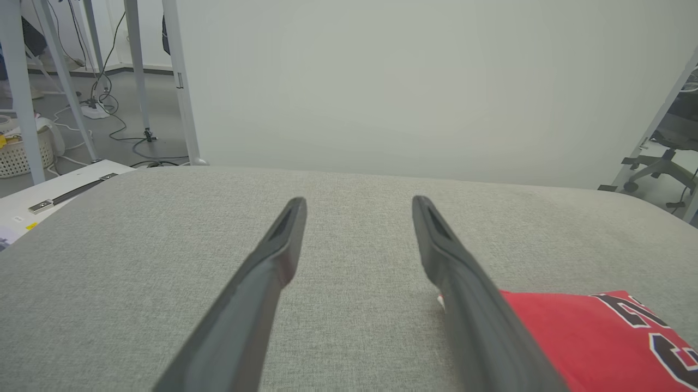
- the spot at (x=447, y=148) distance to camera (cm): 63
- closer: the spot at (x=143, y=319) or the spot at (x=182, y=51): spot at (x=143, y=319)
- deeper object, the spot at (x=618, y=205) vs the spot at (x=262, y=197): spot at (x=618, y=205)
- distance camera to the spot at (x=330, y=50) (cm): 53
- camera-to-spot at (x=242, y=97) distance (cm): 57
